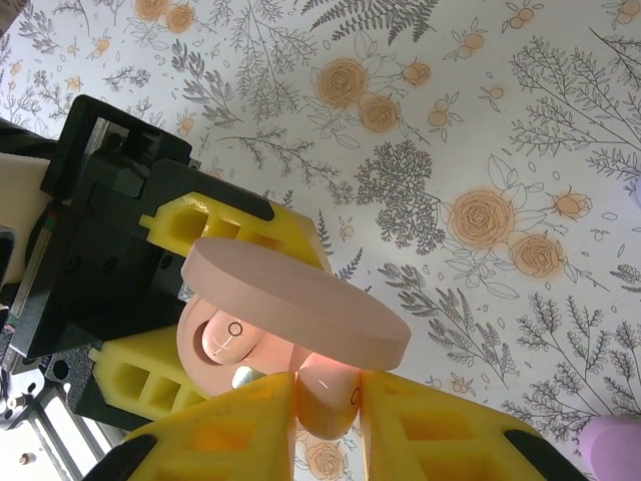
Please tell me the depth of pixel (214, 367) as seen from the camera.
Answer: about 11.6 cm
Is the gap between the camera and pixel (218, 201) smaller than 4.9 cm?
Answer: no
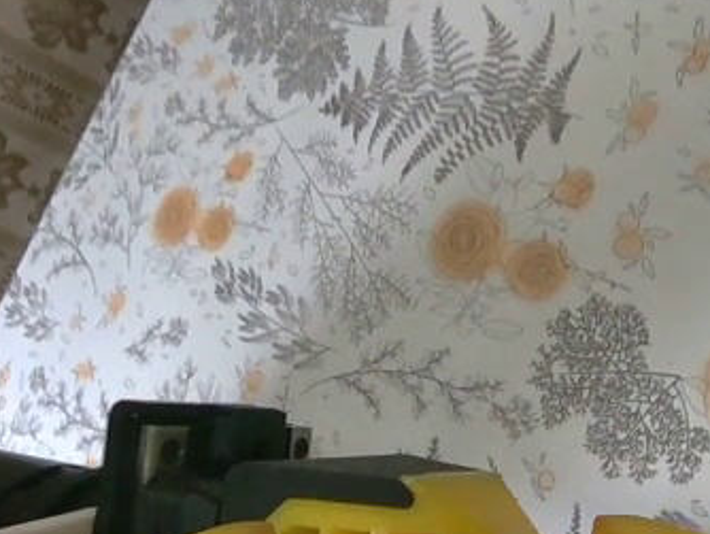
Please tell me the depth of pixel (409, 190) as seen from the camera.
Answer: about 42.2 cm
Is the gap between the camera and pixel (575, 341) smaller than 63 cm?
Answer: yes
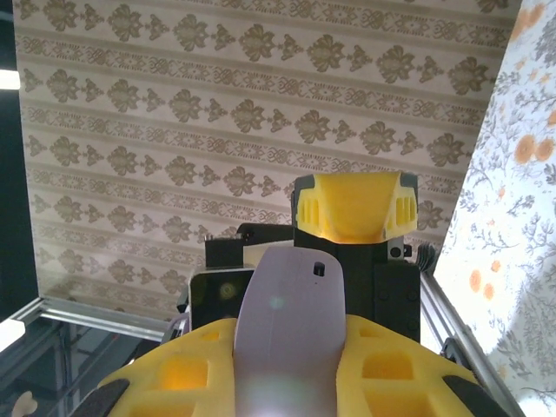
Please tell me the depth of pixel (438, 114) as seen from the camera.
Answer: about 66.2 cm
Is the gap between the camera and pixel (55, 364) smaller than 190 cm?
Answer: no
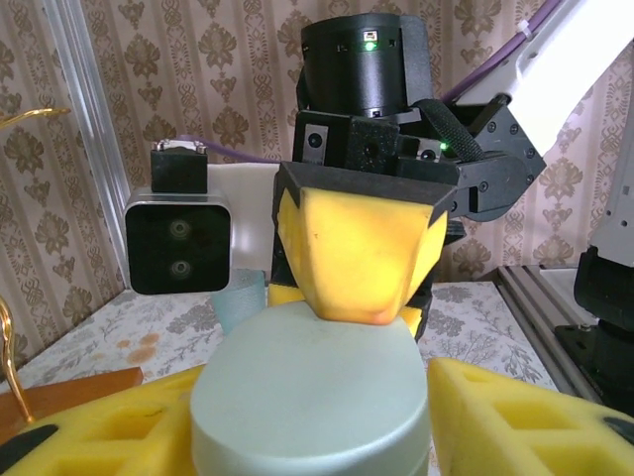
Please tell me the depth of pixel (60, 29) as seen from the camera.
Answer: about 65.5 cm
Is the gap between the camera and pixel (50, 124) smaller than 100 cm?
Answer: yes
